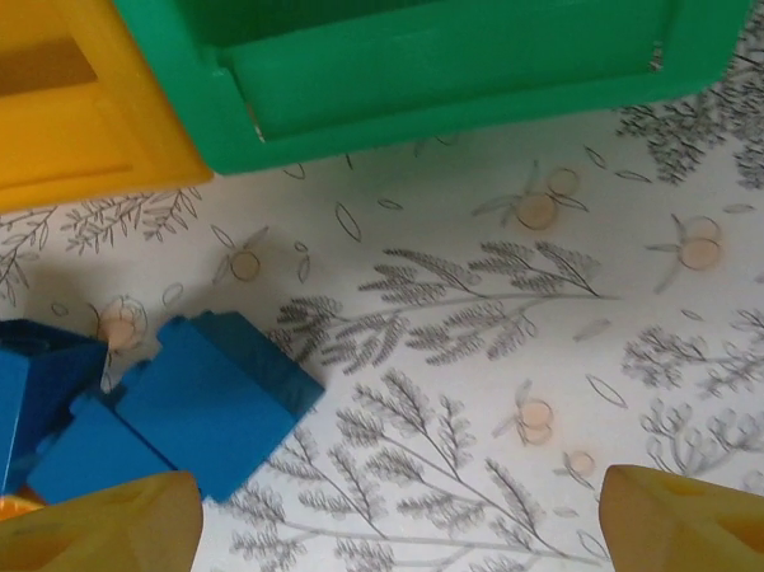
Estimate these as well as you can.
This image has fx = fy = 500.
Q: Suppose the lens faces north horizontally: is the blue lego at (40, 365) more to the west or east of the image centre?
A: West.
Q: Starting from the centre of the picture, which direction leads toward the blue lego at (40, 365), left or right?
A: Left.
